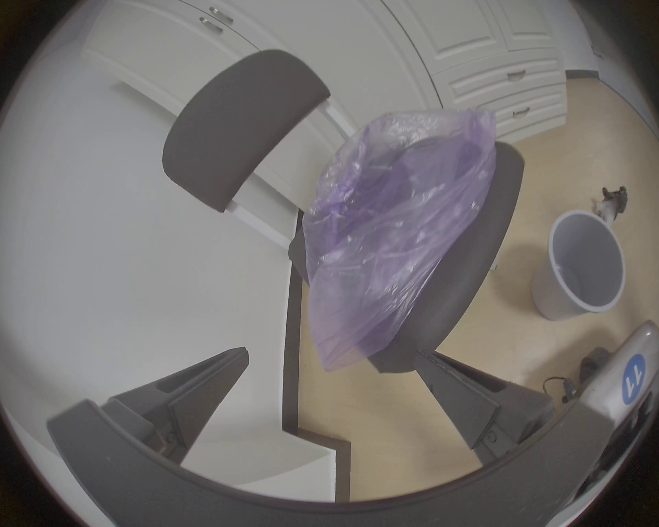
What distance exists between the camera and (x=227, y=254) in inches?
28.63

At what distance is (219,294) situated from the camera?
0.638 metres

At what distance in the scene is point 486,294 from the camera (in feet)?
1.441

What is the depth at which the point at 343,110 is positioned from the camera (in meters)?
0.507

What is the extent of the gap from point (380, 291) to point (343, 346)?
0.207ft

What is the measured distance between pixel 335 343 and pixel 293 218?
1134 mm

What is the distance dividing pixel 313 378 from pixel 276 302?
1.314 ft

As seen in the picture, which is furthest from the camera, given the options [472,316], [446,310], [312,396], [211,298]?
[312,396]

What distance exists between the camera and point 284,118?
0.301 meters

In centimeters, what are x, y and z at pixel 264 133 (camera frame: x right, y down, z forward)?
(-13.1, -26.6, 29.7)

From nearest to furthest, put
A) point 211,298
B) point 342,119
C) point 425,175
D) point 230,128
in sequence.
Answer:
point 425,175 → point 230,128 → point 342,119 → point 211,298

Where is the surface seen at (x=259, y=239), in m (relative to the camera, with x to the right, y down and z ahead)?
(-0.371, -0.136, 0.901)

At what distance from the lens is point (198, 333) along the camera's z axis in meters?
0.518

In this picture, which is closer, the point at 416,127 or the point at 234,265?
the point at 416,127

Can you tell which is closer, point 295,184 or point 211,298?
point 211,298

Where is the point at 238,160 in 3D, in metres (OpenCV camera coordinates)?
(-0.180, -0.205, 0.295)

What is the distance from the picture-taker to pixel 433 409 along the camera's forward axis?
1.299 ft

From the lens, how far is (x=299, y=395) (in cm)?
71.4

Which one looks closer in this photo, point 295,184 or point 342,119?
point 342,119

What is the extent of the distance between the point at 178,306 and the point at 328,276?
630 millimetres

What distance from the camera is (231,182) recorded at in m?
0.309

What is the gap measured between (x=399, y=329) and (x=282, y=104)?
454 millimetres

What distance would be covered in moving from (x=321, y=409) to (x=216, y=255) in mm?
796
